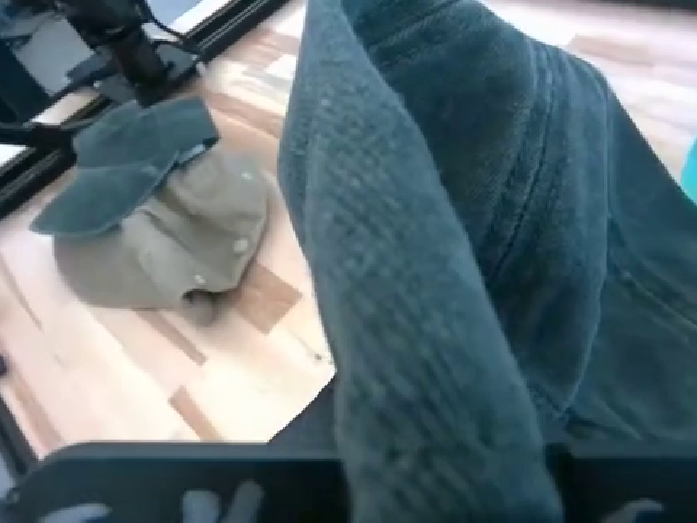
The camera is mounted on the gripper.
At what distance from the camera does point (626, 263) appear (mm)?
about 163 mm
Any idea how far point (617, 468) is from point (614, 376) (mm)?
about 141 mm
How much distance separates the camera from point (102, 394) (mm)?
about 388 mm
how far is point (199, 417) from point (474, 42) in real life
I need it in mm.
about 323 mm
If I drew a straight line from point (626, 263) to point (96, 269), how long would it be (mm)?
about 428 mm
I want to know how far point (614, 376) is from the camera. I need it in mm.
about 156 mm
